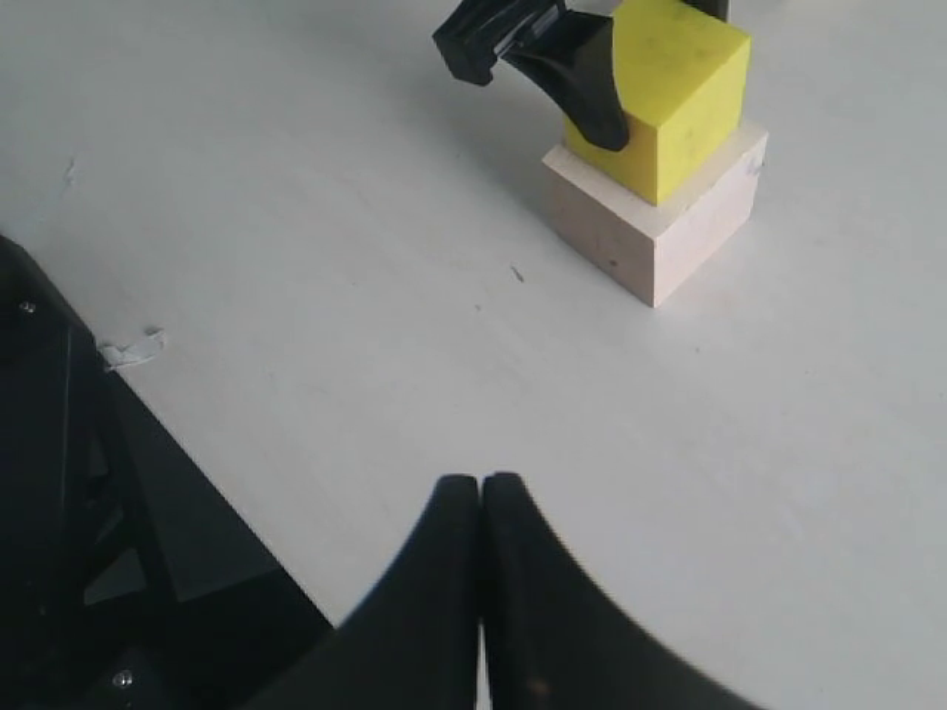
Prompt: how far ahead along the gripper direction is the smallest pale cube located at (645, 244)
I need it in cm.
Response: Close to 25.2 cm.

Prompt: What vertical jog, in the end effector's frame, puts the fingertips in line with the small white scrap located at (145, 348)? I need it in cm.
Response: You'd move 11.0 cm down.

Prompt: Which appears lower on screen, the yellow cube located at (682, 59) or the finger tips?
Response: In the camera image, the finger tips appear lower than the yellow cube located at (682, 59).

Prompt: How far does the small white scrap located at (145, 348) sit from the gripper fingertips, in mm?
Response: It measures 427 mm.

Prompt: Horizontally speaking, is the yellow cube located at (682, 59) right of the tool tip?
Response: Yes.

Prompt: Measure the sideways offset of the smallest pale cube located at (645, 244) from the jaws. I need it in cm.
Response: 8.8 cm right, roughly.

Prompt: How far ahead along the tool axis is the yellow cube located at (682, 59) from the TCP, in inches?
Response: 9.1 in forward.

